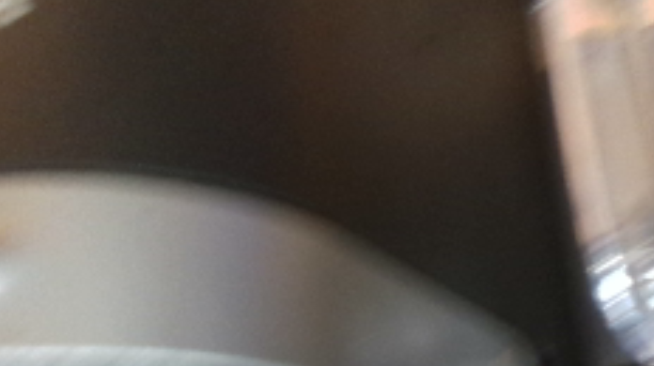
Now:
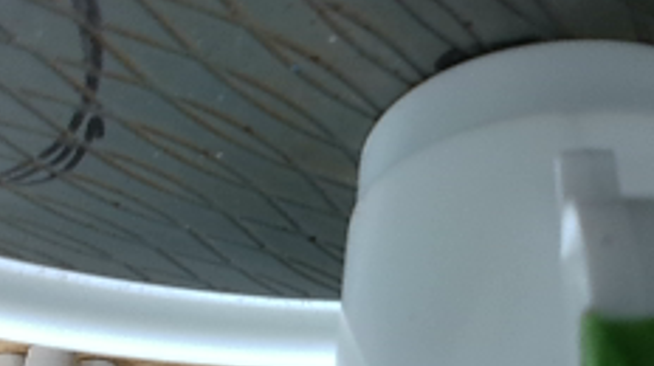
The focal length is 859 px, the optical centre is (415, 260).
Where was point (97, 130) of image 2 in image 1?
out of view
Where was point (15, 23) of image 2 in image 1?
out of view
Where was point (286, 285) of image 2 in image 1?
out of view
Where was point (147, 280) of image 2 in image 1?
out of view
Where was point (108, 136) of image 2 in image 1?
out of view
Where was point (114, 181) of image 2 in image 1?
out of view
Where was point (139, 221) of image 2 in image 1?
out of view
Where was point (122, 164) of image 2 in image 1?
out of view
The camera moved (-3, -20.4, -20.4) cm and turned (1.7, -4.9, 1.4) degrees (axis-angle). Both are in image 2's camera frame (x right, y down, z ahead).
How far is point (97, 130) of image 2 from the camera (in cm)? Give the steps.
Same point in image 1: out of view, so can't triangulate
Depth by eye ≈ 13.2 cm
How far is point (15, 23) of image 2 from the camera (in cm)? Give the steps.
Same point in image 1: out of view, so can't triangulate
Depth by eye ≈ 11.1 cm
